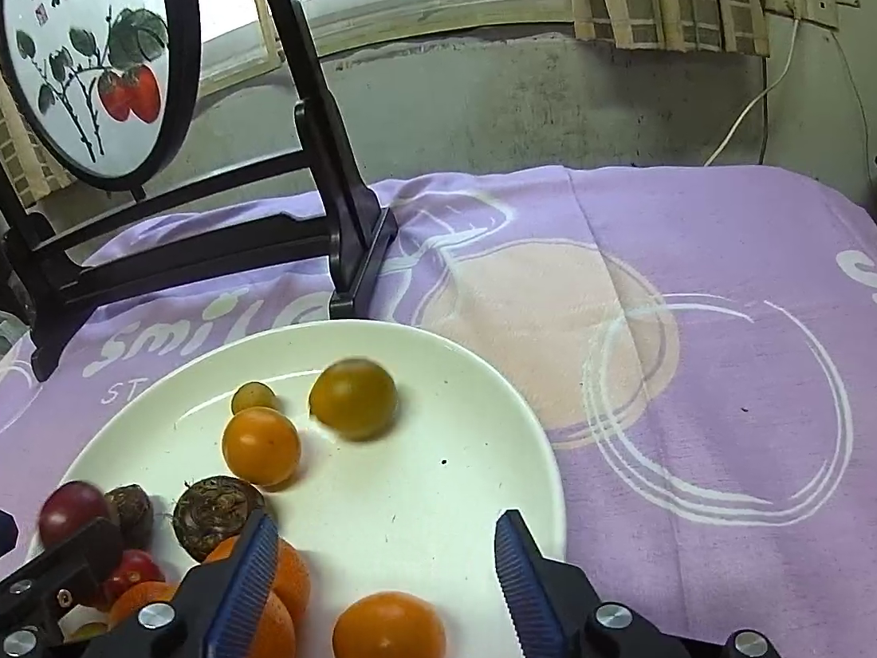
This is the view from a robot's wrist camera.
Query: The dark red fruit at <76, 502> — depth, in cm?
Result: 17.3 cm.
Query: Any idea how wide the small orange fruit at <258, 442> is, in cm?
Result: 3.8 cm.
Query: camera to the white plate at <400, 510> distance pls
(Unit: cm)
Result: 20.7 cm.
